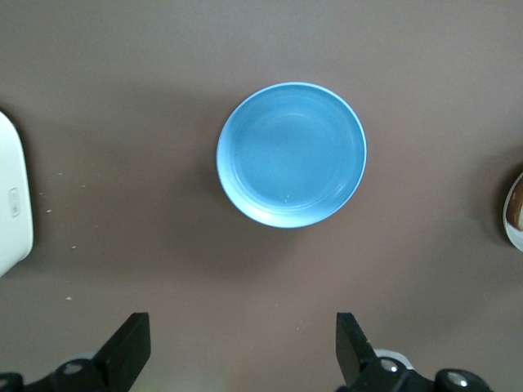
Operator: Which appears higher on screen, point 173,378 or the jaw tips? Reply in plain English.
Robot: The jaw tips are higher in the camera image.
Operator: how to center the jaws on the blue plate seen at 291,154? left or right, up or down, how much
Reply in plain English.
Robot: The sideways and vertical offset from the gripper's axis to the blue plate seen at 291,154 is 4.7 centimeters to the right and 9.9 centimeters up.
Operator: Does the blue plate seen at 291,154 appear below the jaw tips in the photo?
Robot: No.
